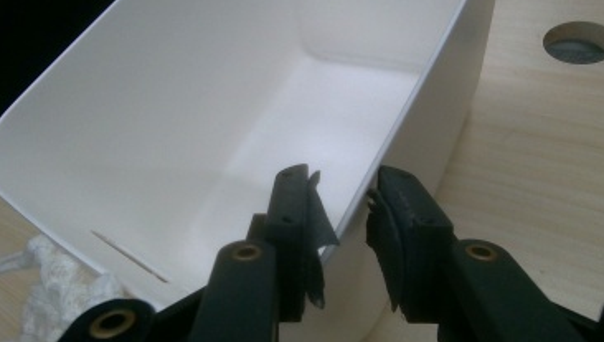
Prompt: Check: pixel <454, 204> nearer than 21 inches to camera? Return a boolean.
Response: True

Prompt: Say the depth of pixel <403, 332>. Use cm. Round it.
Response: Measured from the camera, pixel <403, 332> is 20 centimetres away.

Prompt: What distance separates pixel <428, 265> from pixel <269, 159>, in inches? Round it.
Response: The real-world distance between pixel <428, 265> and pixel <269, 159> is approximately 9 inches.

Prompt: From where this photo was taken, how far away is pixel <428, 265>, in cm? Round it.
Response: In this image, the depth of pixel <428, 265> is roughly 7 centimetres.

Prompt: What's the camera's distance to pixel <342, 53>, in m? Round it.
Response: In this image, the depth of pixel <342, 53> is roughly 0.32 metres.

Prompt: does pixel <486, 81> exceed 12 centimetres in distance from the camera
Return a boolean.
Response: True

